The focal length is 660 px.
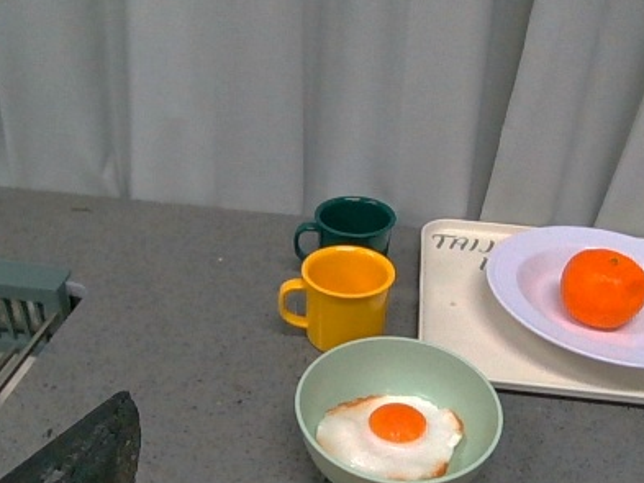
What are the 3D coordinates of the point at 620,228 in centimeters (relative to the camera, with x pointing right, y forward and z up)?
(33.3, 71.9, 1.5)

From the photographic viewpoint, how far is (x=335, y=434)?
43.3 cm

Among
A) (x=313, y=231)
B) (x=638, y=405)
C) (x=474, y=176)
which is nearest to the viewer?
(x=638, y=405)

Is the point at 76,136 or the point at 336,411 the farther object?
the point at 76,136

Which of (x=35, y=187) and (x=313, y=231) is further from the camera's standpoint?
(x=35, y=187)

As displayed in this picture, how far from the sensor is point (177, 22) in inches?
27.02

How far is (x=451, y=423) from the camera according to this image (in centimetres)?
45.1

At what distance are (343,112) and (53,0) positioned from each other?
31.3cm

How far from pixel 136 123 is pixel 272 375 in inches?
14.56

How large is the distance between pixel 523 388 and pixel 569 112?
0.30 metres

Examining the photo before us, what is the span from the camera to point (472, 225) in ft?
2.43

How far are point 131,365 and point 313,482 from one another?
191mm

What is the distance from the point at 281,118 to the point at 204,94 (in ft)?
0.28

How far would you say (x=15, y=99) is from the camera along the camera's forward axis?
747 millimetres

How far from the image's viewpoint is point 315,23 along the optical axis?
680 mm

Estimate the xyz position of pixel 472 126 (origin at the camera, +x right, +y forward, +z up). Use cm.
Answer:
(15.8, 69.1, 11.9)

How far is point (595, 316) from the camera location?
56.5 centimetres

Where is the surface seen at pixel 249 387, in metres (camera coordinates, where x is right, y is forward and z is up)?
(-0.057, 0.512, -0.115)

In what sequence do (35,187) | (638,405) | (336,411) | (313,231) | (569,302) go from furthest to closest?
(35,187)
(313,231)
(569,302)
(638,405)
(336,411)

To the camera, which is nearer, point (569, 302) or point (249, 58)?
point (569, 302)

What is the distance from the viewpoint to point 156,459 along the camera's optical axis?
0.44 meters

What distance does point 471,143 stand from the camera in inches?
27.62

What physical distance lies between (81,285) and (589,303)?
473 mm
